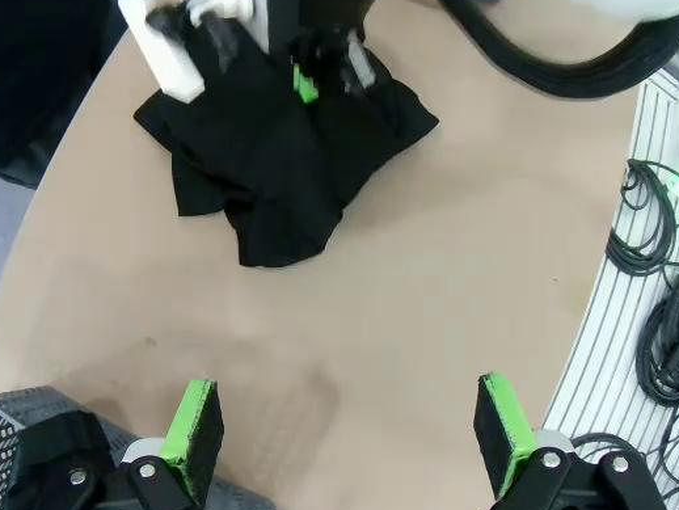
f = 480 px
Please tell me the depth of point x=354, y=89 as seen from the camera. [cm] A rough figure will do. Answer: 29
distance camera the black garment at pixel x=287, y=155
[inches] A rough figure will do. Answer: 16
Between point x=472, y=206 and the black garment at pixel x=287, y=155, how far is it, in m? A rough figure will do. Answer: 0.20
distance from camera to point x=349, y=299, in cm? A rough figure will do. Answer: 46
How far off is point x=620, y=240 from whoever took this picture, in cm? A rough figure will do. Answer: 64
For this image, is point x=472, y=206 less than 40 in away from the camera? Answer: Yes.
